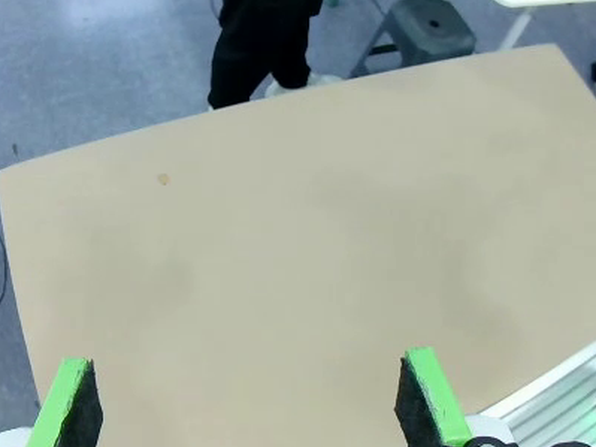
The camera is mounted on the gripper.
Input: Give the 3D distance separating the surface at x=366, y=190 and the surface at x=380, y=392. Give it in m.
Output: 0.317
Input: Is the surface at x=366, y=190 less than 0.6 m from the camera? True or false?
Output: false
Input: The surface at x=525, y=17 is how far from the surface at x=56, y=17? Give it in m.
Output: 1.830
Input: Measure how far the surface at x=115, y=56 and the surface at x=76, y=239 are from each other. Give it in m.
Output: 1.474
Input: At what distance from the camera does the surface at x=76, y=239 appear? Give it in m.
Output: 0.746
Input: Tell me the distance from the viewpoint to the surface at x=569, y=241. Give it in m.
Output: 0.897
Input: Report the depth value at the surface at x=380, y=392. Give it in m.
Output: 0.730
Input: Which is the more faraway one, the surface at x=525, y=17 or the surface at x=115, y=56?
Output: surface at x=115, y=56
